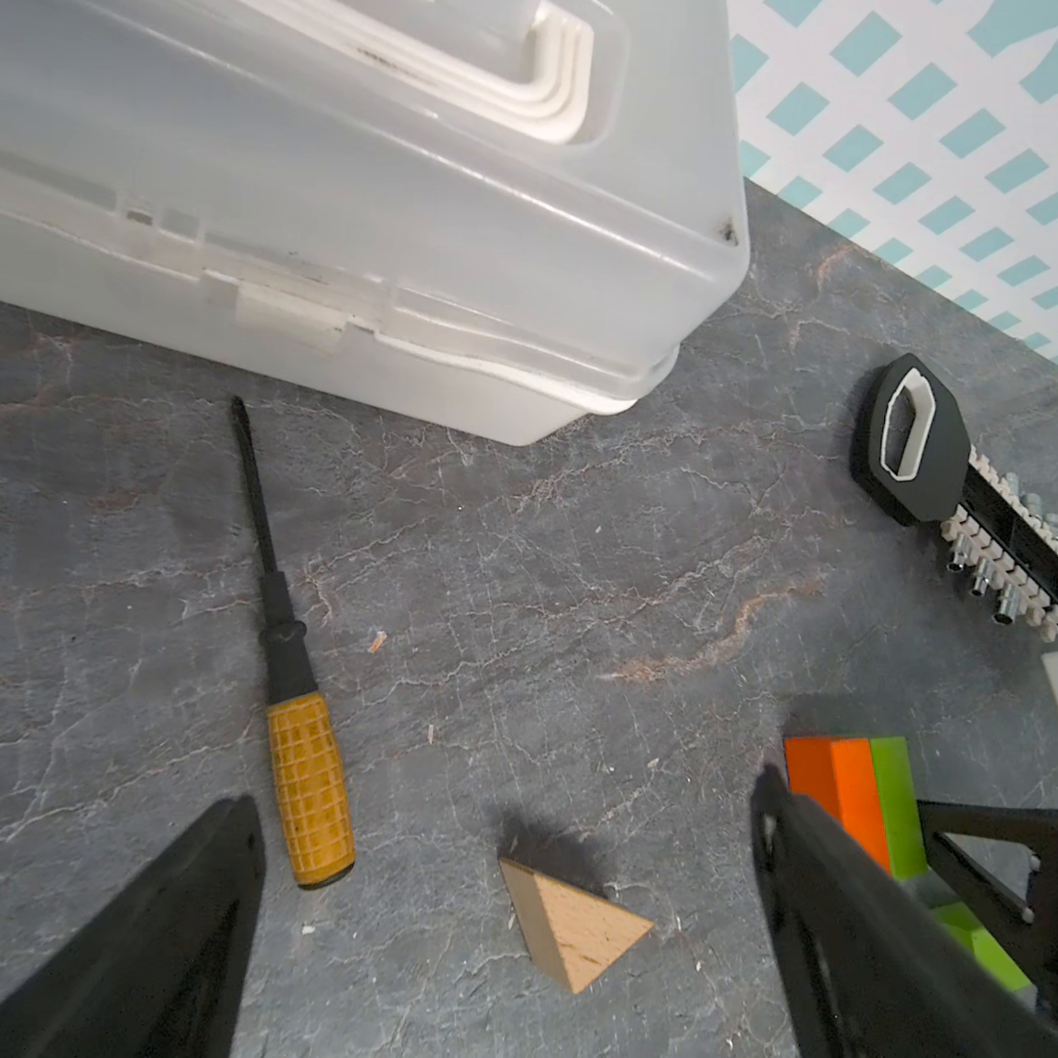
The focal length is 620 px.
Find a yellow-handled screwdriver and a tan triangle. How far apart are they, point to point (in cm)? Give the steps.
Yellow-handled screwdriver: pixel (293, 684), depth ≈ 21.0 cm
Tan triangle: pixel (572, 918), depth ≈ 21.9 cm
Difference across the image ≈ 12.6 cm
Depth difference = 21.9 - 21.0 = 0.9 cm
Total distance = √(difference across the image² + depth difference²) = √(12.6² + 0.9²) = 12.6 cm
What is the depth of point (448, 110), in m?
0.146
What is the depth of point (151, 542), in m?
0.212
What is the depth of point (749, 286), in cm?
41.6
